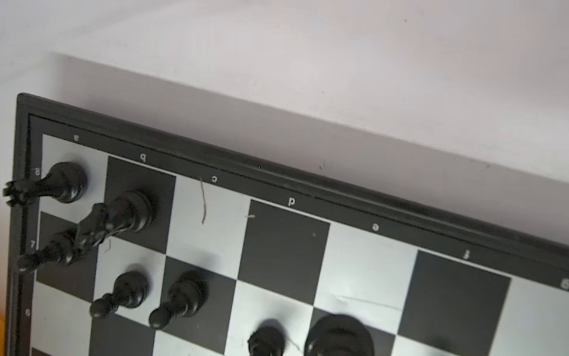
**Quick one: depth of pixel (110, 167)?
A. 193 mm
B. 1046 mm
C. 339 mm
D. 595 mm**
A

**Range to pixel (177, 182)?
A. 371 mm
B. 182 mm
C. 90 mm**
B

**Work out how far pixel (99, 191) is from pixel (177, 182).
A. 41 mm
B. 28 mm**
A

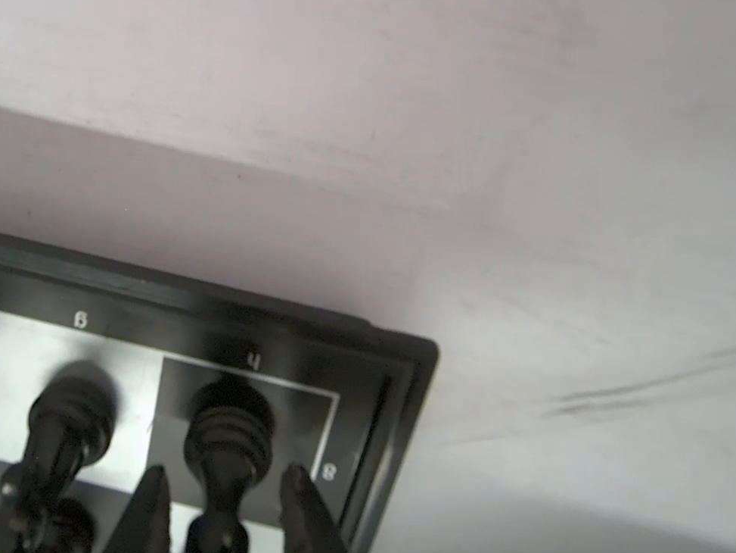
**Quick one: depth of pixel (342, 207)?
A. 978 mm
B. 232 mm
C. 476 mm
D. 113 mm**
D

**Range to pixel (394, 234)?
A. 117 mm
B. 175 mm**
A

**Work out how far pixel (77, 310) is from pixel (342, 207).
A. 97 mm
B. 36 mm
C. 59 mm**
C

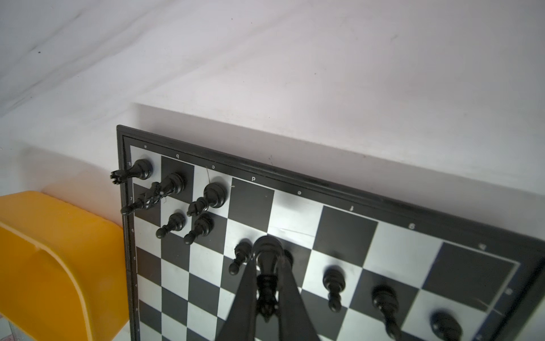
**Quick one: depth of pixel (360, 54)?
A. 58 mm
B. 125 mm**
B

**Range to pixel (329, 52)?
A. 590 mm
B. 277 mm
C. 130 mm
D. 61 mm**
C

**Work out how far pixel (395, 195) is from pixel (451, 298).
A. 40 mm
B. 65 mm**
B

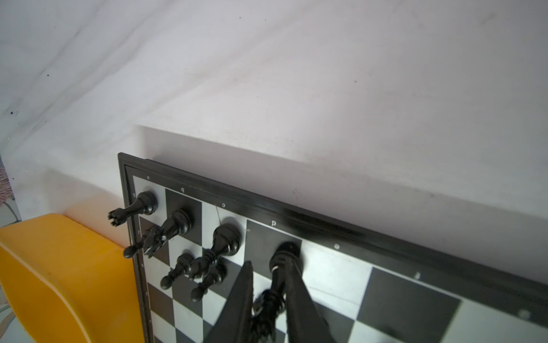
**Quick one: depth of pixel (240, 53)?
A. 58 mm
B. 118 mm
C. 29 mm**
B

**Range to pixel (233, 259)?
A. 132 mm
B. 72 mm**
A

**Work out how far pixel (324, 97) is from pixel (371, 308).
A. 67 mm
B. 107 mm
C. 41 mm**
B

